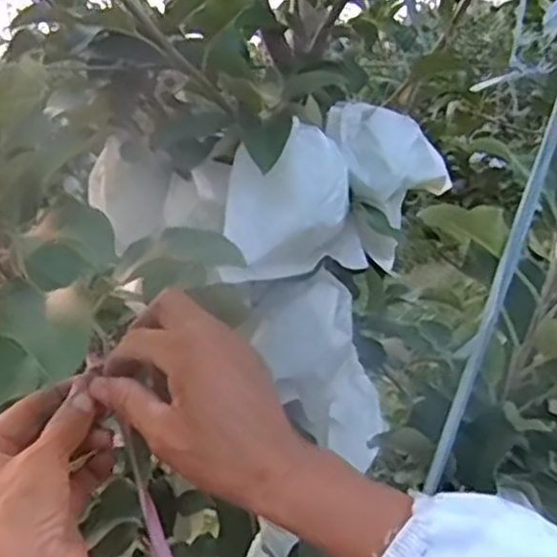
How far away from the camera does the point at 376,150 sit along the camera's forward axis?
21.16 inches

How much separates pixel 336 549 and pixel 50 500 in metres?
0.136

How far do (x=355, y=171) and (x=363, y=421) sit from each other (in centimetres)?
20.8

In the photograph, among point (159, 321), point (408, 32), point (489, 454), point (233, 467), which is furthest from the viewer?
point (408, 32)

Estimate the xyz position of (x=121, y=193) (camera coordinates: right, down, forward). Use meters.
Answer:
(-0.123, -0.067, 0.558)

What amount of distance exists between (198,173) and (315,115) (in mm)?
108

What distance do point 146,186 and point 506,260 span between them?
284mm

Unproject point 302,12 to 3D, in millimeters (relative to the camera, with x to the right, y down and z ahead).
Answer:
(19, -215, 560)

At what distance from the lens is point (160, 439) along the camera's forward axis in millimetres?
373

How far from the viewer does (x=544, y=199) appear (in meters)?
0.409

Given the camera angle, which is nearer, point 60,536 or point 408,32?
point 60,536

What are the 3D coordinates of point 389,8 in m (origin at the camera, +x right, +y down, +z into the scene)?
(0.100, -0.243, 0.620)

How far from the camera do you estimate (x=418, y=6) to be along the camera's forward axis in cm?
61.2

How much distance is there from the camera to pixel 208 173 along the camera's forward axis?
50.4cm

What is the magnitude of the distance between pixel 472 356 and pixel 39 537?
24.5cm

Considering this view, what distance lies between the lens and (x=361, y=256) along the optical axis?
56.3 cm

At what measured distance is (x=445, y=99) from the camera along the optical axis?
0.928 m

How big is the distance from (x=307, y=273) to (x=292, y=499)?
8.25 inches

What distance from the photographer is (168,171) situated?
553 millimetres

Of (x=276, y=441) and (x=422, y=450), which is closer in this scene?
(x=276, y=441)

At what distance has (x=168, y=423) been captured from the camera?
14.67 inches

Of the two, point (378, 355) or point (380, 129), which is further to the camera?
point (378, 355)

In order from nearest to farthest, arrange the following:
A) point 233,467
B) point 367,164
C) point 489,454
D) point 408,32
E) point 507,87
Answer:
point 233,467, point 489,454, point 367,164, point 408,32, point 507,87
